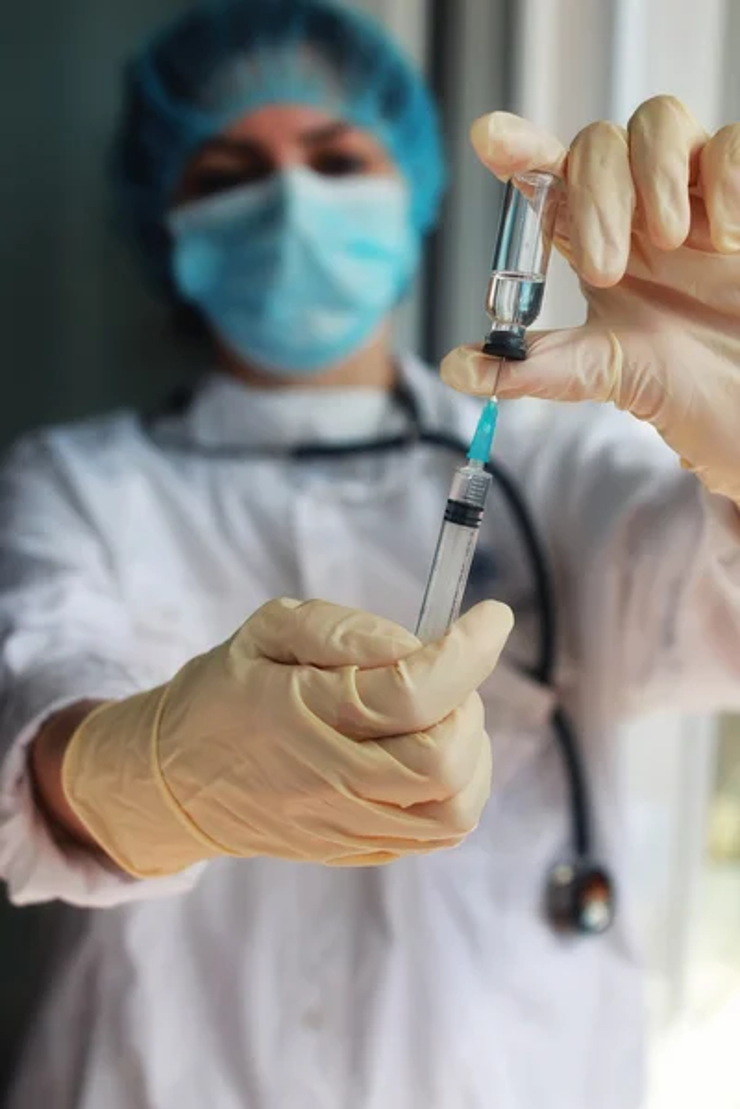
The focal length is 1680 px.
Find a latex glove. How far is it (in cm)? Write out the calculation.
Position in the image: (296, 745)
Edges: (67, 797), (478, 705)
Apparent size = √((478 - 67)² + (797 - 705)²) = 421 px
True size ≈ 16.0 cm
Distance from the camera = focal length × true size / apparent size = 1680 × 16.0 / 421 = 63.8 cm
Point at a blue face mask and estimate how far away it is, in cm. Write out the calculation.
Position in the image: (296, 265)
Edges: (176, 283), (419, 246)
Apparent size = √((419 - 176)² + (283 - 246)²) = 246 px
True size ≈ 13.7 cm
Distance from the camera = focal length × true size / apparent size = 1680 × 13.7 / 246 = 93.6 cm
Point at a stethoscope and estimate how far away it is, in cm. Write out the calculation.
Position in the image: (581, 867)
Edges: (189, 390), (615, 904)
Apparent size = √((615 - 189)² + (904 - 390)²) = 668 px
True size ≈ 34.3 cm
Distance from the camera = focal length × true size / apparent size = 1680 × 34.3 / 668 = 86.3 cm
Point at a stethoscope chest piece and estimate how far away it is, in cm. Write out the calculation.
Position in the image: (579, 899)
Edges: (567, 864), (594, 934)
Apparent size = √((594 - 567)² + (934 - 864)²) = 75 px
True size ≈ 3.9 cm
Distance from the camera = focal length × true size / apparent size = 1680 × 3.9 / 75 = 87.4 cm
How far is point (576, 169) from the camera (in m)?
0.645
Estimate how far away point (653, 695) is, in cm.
85.5
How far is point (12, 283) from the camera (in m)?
1.146
